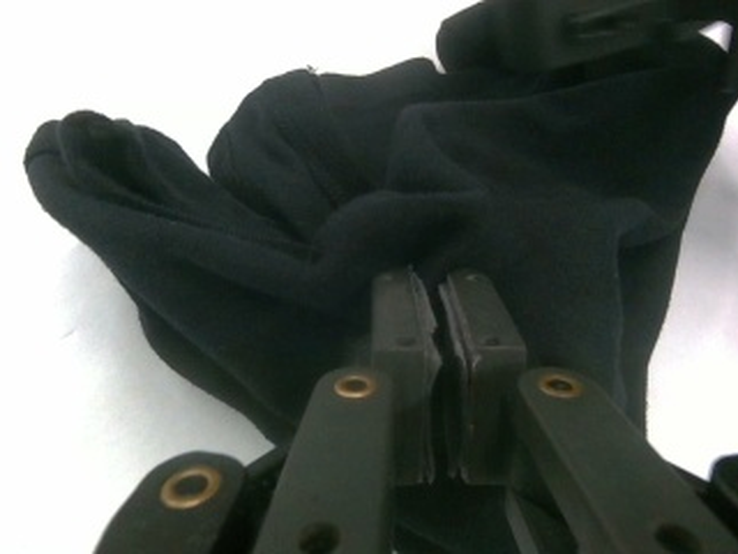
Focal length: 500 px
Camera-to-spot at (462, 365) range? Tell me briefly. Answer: Its depth is about 81 millimetres.
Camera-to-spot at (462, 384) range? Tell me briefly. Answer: Its depth is about 81 millimetres.
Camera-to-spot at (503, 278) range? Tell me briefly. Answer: Its depth is about 122 millimetres.
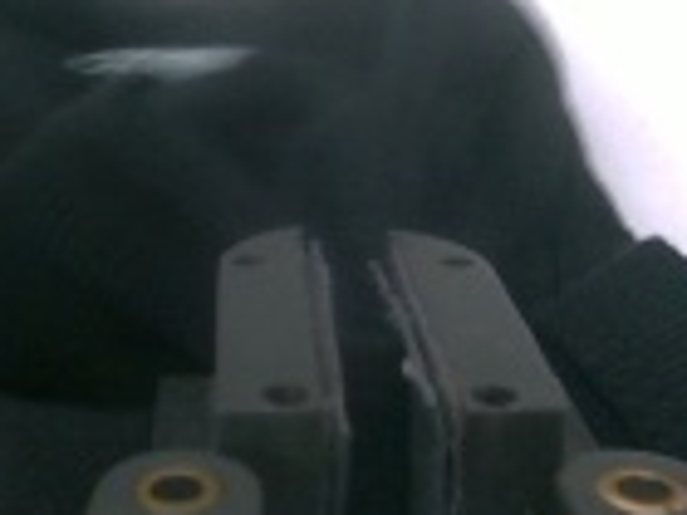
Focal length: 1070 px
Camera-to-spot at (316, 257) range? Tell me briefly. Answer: Its depth is about 111 millimetres.
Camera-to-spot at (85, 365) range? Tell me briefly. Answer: Its depth is about 134 millimetres.
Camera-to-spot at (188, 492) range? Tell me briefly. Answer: Its depth is about 73 millimetres.
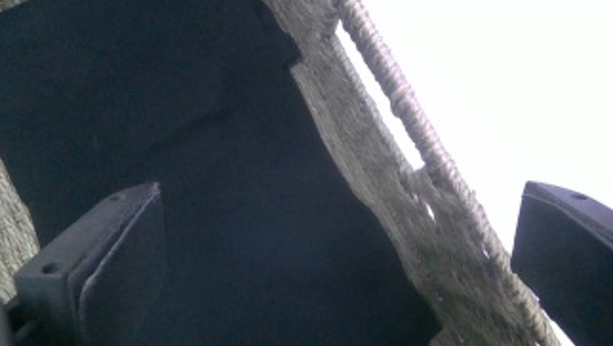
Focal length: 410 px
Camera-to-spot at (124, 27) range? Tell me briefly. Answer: Its depth is about 270 millimetres.
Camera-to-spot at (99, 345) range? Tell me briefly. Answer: Its depth is about 67 millimetres.
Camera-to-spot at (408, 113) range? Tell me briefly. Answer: Its depth is about 166 millimetres.
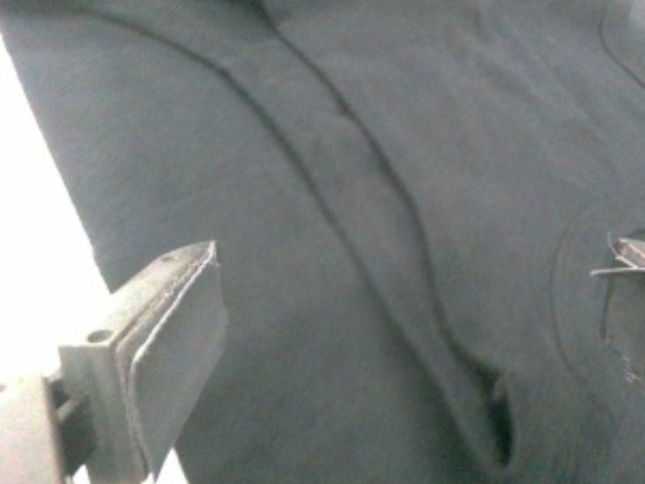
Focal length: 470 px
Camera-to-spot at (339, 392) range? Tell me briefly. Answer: Its depth is about 131 millimetres.
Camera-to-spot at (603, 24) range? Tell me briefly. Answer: Its depth is about 252 millimetres.
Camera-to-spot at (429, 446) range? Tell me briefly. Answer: Its depth is about 128 millimetres.
